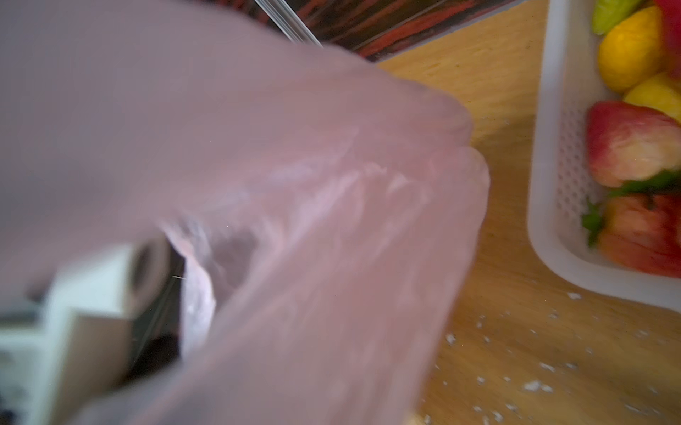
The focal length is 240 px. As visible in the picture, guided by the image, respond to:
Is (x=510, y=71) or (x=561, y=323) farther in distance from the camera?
(x=510, y=71)

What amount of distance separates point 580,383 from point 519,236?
12.2 cm

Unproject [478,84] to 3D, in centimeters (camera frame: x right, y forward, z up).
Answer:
(20.0, 36.6, 18.1)

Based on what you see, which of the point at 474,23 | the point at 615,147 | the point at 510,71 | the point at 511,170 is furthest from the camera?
the point at 474,23

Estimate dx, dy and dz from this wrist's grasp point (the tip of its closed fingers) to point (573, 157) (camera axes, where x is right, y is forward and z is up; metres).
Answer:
(0.180, 0.095, 0.090)

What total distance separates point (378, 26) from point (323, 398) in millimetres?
639

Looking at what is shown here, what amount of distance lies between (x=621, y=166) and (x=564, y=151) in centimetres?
3.3

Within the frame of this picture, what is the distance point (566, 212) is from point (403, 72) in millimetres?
434

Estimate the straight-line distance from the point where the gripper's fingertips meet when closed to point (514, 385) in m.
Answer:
0.216

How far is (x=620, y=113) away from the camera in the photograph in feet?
0.568

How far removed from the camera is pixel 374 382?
0.162 m

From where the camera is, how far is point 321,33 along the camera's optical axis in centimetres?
62.7

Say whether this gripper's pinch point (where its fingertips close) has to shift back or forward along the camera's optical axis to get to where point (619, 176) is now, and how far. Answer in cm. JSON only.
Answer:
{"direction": "forward", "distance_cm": 7.4}

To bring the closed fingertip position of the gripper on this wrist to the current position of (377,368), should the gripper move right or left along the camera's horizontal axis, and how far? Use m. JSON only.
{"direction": "right", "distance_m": 0.022}

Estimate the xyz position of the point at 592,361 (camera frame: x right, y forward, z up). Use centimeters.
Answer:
(19.5, 18.9, -11.3)

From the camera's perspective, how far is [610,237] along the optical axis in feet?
0.576

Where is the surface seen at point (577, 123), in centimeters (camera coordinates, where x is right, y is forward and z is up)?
(19.0, 19.6, 6.7)

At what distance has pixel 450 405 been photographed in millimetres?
239

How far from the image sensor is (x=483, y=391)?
0.741 ft

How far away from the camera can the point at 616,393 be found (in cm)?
17.5

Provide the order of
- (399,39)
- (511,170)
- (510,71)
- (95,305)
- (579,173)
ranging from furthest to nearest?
1. (399,39)
2. (510,71)
3. (511,170)
4. (579,173)
5. (95,305)

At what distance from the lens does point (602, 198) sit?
19.2 cm

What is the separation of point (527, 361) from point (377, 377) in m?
0.149

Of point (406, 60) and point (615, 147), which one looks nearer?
point (615, 147)

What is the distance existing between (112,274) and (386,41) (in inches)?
25.64

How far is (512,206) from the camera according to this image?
268 millimetres

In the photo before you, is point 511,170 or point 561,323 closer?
point 561,323
